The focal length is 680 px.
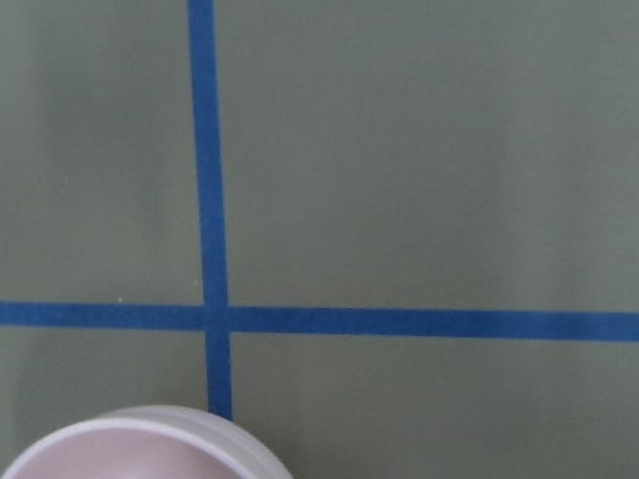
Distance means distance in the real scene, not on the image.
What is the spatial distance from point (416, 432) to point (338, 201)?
83 mm

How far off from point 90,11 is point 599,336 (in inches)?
8.07

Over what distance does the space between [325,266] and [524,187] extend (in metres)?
0.070

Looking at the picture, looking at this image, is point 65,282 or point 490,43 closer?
point 490,43

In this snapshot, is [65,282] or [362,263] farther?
[65,282]

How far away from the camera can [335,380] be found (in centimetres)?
23.9

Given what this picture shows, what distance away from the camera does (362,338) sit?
0.235 m

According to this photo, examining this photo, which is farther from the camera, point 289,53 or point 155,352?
point 155,352

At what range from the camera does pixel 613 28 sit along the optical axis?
0.207 meters

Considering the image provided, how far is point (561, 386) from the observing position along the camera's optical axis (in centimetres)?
22.5

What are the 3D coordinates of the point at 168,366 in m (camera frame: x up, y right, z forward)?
(-0.046, -0.055, 0.250)

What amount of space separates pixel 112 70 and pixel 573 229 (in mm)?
165

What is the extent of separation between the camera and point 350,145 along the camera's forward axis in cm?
22.7

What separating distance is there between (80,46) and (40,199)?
58mm

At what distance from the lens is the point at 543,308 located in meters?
0.223

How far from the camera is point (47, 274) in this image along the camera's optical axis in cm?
25.4

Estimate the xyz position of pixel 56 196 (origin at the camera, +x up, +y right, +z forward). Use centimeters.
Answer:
(1.6, -9.7, 24.9)

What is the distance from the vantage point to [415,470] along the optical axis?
238 millimetres

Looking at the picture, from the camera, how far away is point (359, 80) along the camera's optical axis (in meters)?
0.223

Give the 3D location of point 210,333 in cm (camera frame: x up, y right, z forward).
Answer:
(-3.4, -3.9, 24.5)

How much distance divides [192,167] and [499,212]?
105 millimetres
